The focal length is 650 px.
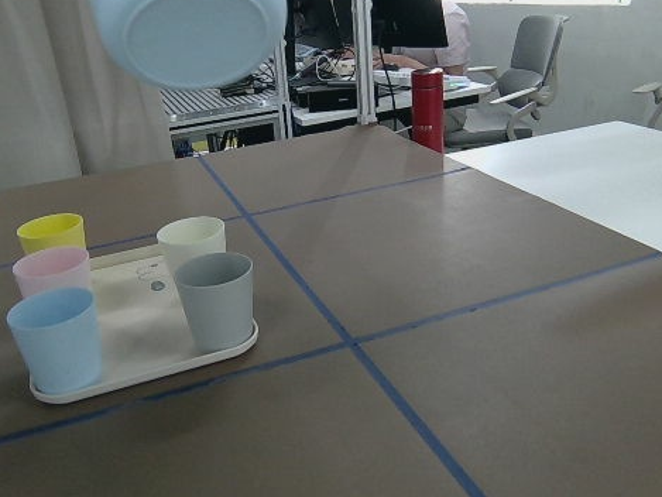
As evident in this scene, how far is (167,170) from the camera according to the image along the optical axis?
1.25m

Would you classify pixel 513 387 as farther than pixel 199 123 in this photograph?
No

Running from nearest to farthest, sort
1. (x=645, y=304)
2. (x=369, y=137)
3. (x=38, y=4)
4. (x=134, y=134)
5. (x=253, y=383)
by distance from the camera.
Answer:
(x=253, y=383) < (x=645, y=304) < (x=369, y=137) < (x=38, y=4) < (x=134, y=134)

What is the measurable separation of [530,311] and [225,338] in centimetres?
31.1

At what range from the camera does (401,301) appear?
0.72m

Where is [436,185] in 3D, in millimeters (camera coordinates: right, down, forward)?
(170, -101, 1055)

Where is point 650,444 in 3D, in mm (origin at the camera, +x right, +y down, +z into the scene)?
(235, 144, 496)

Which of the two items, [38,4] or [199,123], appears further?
[199,123]

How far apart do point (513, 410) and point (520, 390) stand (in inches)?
1.16

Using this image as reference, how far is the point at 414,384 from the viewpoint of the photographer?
1.911 feet

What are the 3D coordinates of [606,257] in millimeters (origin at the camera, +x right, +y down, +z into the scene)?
(321, 10, 776)

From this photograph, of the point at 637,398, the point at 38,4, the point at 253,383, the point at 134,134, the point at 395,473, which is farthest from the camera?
the point at 134,134

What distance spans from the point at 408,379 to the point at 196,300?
0.21m

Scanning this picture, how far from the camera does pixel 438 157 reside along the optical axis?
1.19 metres

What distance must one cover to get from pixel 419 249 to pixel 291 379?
11.98 inches

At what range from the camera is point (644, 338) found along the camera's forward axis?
623mm

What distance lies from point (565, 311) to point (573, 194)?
2.123 ft

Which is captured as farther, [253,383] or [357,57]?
[357,57]

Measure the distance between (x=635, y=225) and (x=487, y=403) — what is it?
685 mm

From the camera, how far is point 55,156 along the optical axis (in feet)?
5.71

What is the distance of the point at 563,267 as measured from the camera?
762mm

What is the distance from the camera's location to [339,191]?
106.4cm

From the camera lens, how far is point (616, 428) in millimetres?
515
